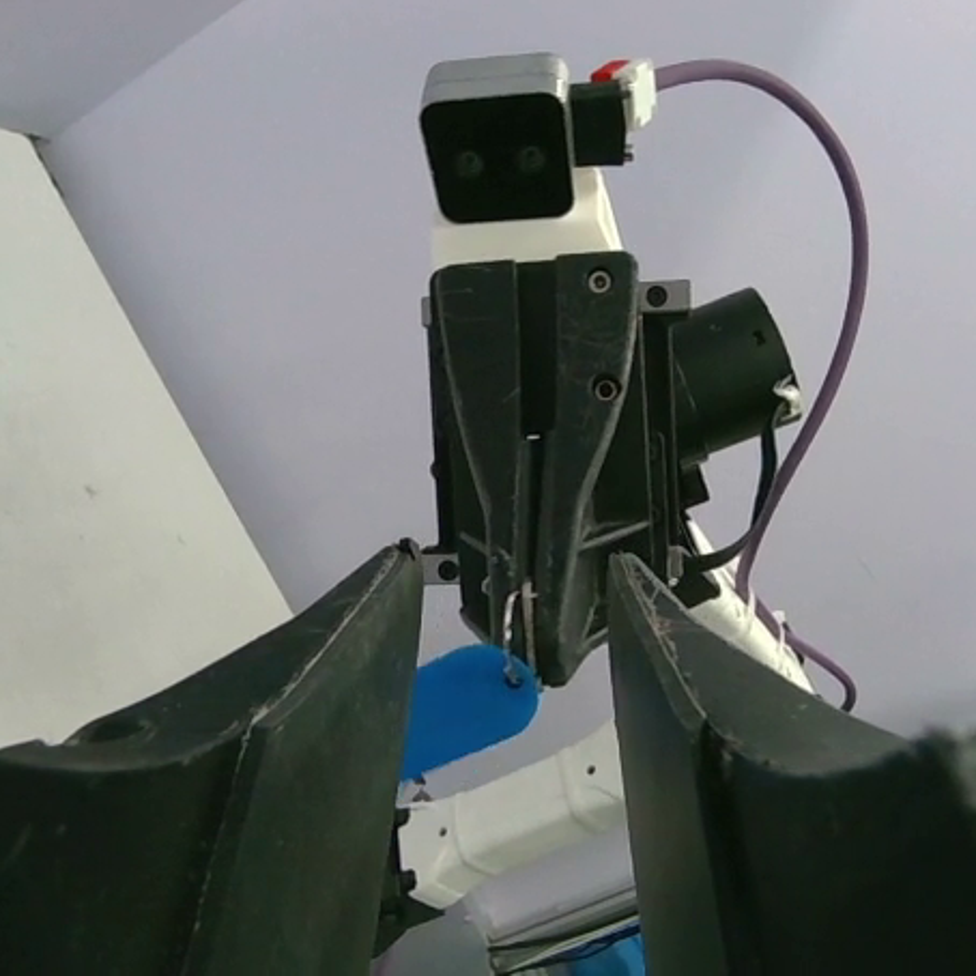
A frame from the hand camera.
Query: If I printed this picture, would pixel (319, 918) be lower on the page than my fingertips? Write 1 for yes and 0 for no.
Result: 1
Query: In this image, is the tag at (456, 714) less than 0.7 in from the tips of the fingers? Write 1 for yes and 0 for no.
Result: 0
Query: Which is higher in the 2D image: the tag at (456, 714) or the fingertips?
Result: the fingertips
